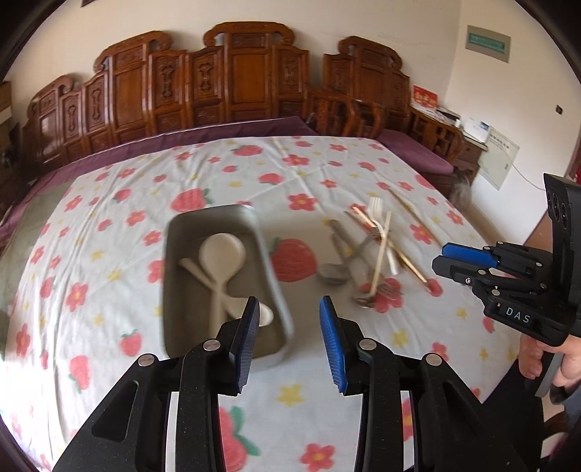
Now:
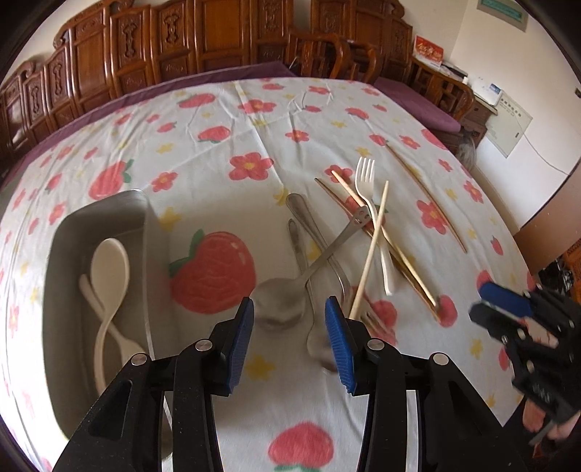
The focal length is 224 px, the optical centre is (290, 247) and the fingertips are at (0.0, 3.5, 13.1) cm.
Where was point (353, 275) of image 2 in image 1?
[373, 263]
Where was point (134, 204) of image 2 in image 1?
[239, 214]
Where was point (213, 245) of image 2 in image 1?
[288, 246]
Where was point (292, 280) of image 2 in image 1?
[338, 265]
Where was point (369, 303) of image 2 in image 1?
[383, 279]
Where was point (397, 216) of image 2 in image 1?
[397, 233]
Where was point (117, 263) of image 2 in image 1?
[232, 249]
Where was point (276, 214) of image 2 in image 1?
[323, 230]
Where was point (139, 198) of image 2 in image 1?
[245, 210]
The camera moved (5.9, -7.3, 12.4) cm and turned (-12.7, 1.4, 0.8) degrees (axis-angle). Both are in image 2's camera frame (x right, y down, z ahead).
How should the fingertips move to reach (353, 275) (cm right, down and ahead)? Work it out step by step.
In image 1: (373, 263)
Lens distortion: small
With the camera's turn undone = (373, 263) rotated by (12.7, -1.4, -0.8) degrees = (367, 212)
Disparity in y = 212 - 275 = -63 px
Pixels from centre = 212 - 247 = -35 px
Depth = (focal length * move down - pixels from centre * move ahead) / disparity = (224 * (-7.3) - (-35) * 12.4) / (-63) = (-1635.2 - (-434)) / (-63) = -1201.2 / (-63) = 19.1 cm
Right of the camera ~ 5.6 cm
Down from the camera ~ 2.5 cm
Offset = (right, down, depth) - fingertips = (5.6, 2.5, 19.1) - (0.0, 3.5, 13.1) = (5.6, -1.0, 6.0) cm
If I closed now, would that point be between the fingertips? no
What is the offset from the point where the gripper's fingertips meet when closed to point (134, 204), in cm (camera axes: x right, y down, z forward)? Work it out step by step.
In image 1: (239, 214)
Lens distortion: too large to triangulate
Depth by eye ~ 16.2 cm
Right of the camera ~ -14.0 cm
Down from the camera ~ -3.8 cm
Offset = (right, down, depth) - fingertips = (-14.0, -3.8, 16.2) - (0.0, 3.5, 13.1) = (-14.0, -7.3, 3.1) cm
If I closed now, would that point be between the fingertips? no
